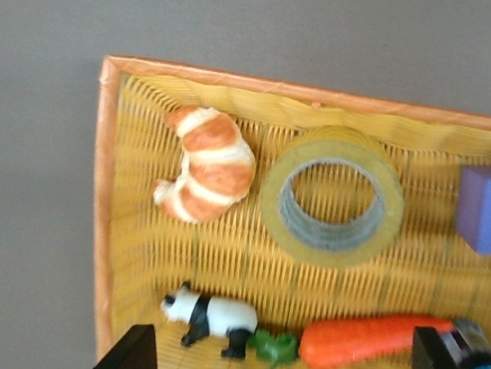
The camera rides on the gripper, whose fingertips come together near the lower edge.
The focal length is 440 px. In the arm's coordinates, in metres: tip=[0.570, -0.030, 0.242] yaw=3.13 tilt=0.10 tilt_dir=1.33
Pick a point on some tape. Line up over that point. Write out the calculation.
Tape: pixel (314, 241)
Spot straight below the gripper: (306, 205)
Offset right in the picture ≈ 0.007 m
Offset up in the picture ≈ -0.022 m
Picture right, in the arm's axes = (cos(yaw), sin(yaw)) = (cos(3.13), sin(3.13)) = (-1.000, 0.012)
Picture up, in the arm's axes = (-sin(yaw), cos(yaw)) = (-0.012, -1.000)
Move = offset right × picture right + offset up × picture up = 0.007 × (-1.000, 0.012) + (-0.022) × (-0.012, -1.000) = (-0.007, 0.022) m
Goal = tip + move = (0.570, -0.030) + (-0.007, 0.022) = (0.563, -0.008) m
Length of the move = √((-0.007)² + 0.022²) = 0.023 m
Lined up before the move (within 0.02 m)? 0.023 ≥ 0.02, so no
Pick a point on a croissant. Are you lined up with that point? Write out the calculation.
Croissant: pixel (216, 176)
Spot straight below the gripper: (306, 205)
Offset right in the picture ≈ -0.069 m
Offset up in the picture ≈ 0.036 m
Picture right, in the arm's axes = (cos(yaw), sin(yaw)) = (cos(3.13), sin(3.13)) = (-1.000, 0.012)
Picture up, in the arm's axes = (-sin(yaw), cos(yaw)) = (-0.012, -1.000)
Move = offset right × picture right + offset up × picture up = -0.069 × (-1.000, 0.012) + 0.036 × (-0.012, -1.000) = (0.069, -0.037) m
Goal = tip + move = (0.570, -0.030) + (0.069, -0.037) = (0.639, -0.067) m
Length of the move = √(0.069² + (-0.037)²) = 0.078 m
Lined up (within 0.02 m)? 0.078 ≥ 0.02, so no
